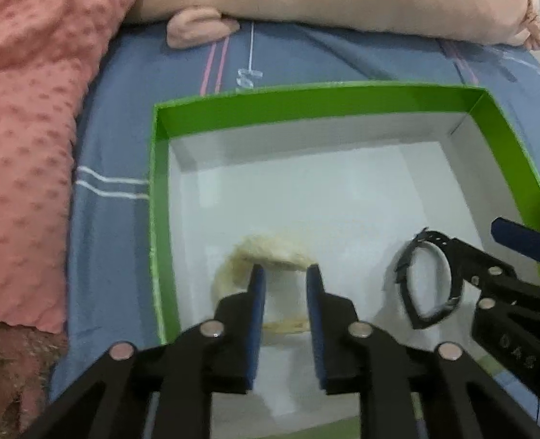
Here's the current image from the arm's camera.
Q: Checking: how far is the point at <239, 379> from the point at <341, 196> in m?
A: 0.183 m.
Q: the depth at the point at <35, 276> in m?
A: 0.152 m.
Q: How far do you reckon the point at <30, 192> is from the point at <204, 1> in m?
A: 0.270 m.
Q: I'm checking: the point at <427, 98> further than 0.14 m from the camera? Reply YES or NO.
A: YES.
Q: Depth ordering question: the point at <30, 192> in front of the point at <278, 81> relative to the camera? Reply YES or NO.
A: YES.
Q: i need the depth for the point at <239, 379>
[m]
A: 0.067 m.
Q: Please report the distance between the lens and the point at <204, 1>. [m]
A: 0.264 m.
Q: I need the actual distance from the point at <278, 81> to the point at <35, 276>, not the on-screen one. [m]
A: 0.275 m.
